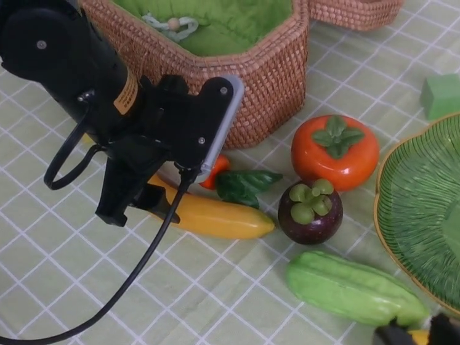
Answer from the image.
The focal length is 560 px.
> teleop here, will the persimmon @ <334, 142> fit between the pads at 20 centimetres open?
yes
> Depth of the persimmon @ <334, 142> from the viewer?
55.5 centimetres
